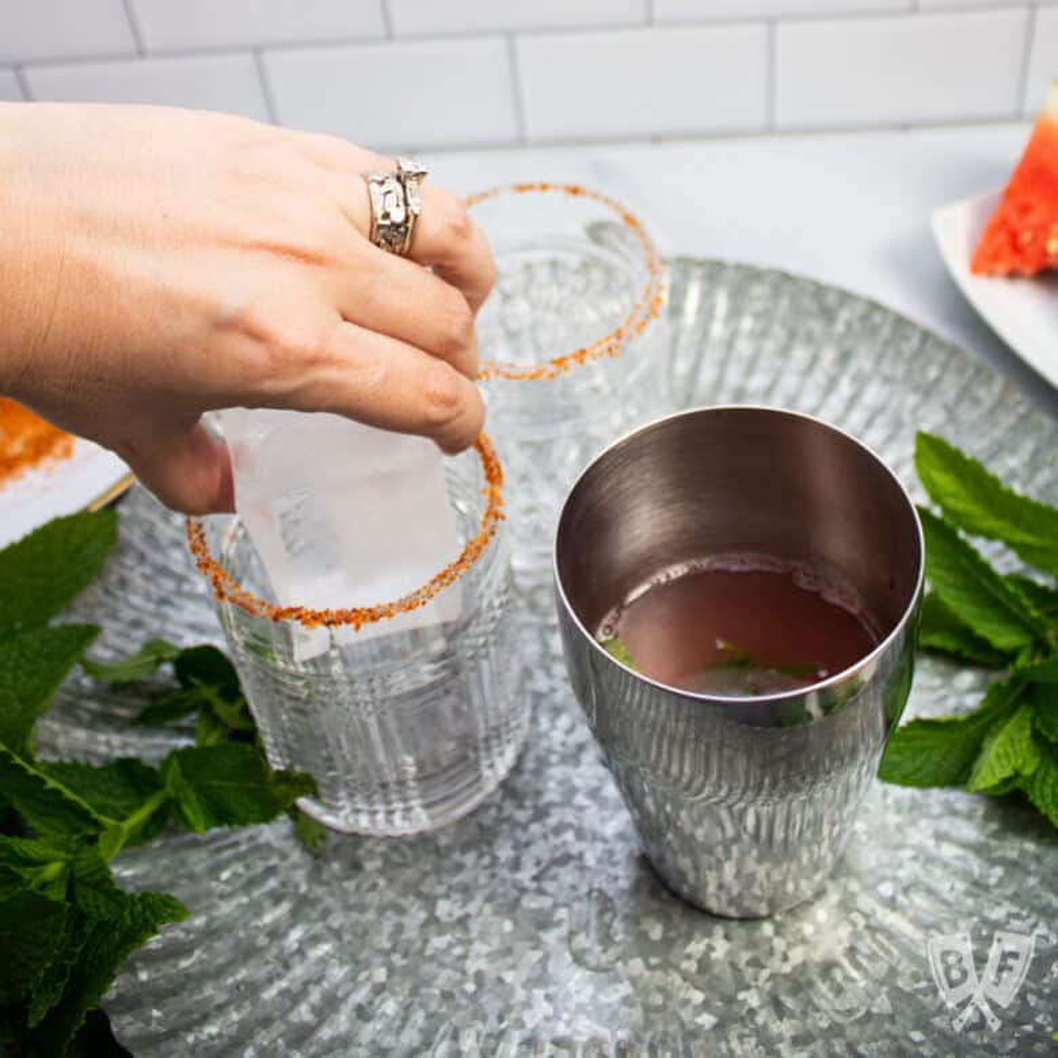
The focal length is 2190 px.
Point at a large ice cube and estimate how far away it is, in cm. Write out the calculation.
Location: (342, 517)
Edge pixels: (225, 411), (453, 617)
Apparent span = sqrt((453 - 225)^2 + (617 - 411)^2) = 307 px
Actual span: about 7.7 cm
Distance = focal length * actual span / apparent span = 2190 * 7.7 / 307 = 54.9 cm
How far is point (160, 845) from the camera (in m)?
0.594
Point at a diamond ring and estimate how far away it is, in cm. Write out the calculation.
Location: (395, 205)
Edge pixels: (388, 252), (402, 159)
Apparent span = sqrt((402 - 388)^2 + (252 - 159)^2) = 94 px
Actual span: about 2.3 cm
Distance = focal length * actual span / apparent span = 2190 * 2.3 / 94 = 53.6 cm
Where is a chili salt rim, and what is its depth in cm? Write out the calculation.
Location: (360, 612)
Edge pixels: (221, 601), (503, 517)
Apparent span = sqrt((503 - 221)^2 + (601 - 517)^2) = 294 px
Actual span: about 7.4 cm
Distance = focal length * actual span / apparent span = 2190 * 7.4 / 294 = 55.1 cm
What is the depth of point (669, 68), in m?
0.806
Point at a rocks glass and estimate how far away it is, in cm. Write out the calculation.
Location: (562, 342)
Edge pixels: (545, 586), (574, 187)
Apparent span = sqrt((574 - 545)^2 + (586 - 187)^2) = 400 px
Actual span: about 12.4 cm
Distance = focal length * actual span / apparent span = 2190 * 12.4 / 400 = 67.9 cm
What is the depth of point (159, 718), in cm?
61.8
